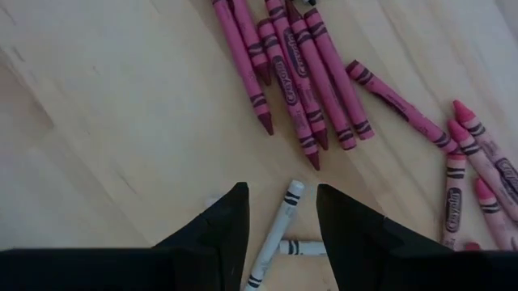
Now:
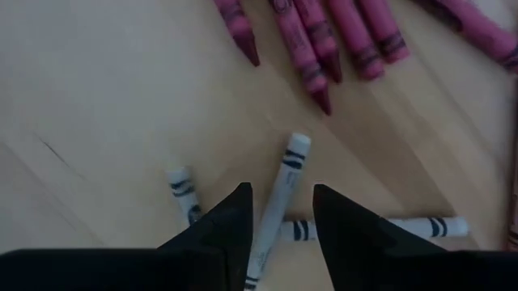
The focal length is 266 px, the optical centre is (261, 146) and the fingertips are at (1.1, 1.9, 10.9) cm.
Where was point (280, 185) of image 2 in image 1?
[281, 215]
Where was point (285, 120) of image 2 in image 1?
[288, 172]
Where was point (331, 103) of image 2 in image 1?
[320, 162]
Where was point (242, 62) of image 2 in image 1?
[261, 133]
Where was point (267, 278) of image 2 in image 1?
[268, 279]
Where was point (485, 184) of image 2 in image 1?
[425, 225]
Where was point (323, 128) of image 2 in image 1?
[314, 179]
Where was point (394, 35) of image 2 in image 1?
[364, 122]
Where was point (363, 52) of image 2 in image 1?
[344, 131]
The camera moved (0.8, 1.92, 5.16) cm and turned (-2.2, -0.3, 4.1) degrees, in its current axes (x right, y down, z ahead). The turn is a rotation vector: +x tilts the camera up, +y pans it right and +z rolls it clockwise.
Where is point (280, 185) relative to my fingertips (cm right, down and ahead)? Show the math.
Same point in image 1: (281, 215)
Lens distortion: small
With the camera's turn undone = (281, 215) rotated by (2.2, 0.3, -4.1) degrees = (287, 203)
Disparity in y = 203 - 185 = 18 px
Pixels from centre = 203 - 146 = 57 px
Depth = (focal length * move down - pixels from centre * move ahead) / disparity = (266 * 1.92 - 57 * 5.16) / 18 = (510.72 - 294.12) / 18 = 216.6 / 18 = 12.0 cm
Right of the camera = (x - centre x) * depth / focal length = (280 - 261) * 12.0 / 266 = 0.9 cm
Down from the camera = (y - centre y) * depth / focal length = (185 - 146) * 12.0 / 266 = 1.8 cm
Offset = (right, down, depth) - fingertips = (0.9, 1.8, 12.0) - (1.1, 1.9, 10.9) = (-0.2, -0.1, 1.1) cm
Between the fingers? maybe
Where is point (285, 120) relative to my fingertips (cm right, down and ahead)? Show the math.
Same point in image 1: (288, 172)
Lens distortion: small
With the camera's turn undone = (288, 172) rotated by (2.2, 0.3, -4.1) degrees = (291, 160)
Disparity in y = 160 - 120 = 40 px
Pixels from centre = 160 - 146 = 14 px
Depth = (focal length * move down - pixels from centre * move ahead) / disparity = (266 * 1.92 - 14 * 5.16) / 40 = (510.72 - 72.24) / 40 = 438.48 / 40 = 11.0 cm
Right of the camera = (x - centre x) * depth / focal length = (285 - 261) * 11.0 / 266 = 1.0 cm
Down from the camera = (y - centre y) * depth / focal length = (120 - 146) * 11.0 / 266 = -1.1 cm
Offset = (right, down, depth) - fingertips = (1.0, -1.1, 11.0) - (1.1, 1.9, 10.9) = (-0.1, -3.0, 0.1) cm
Between the fingers? no
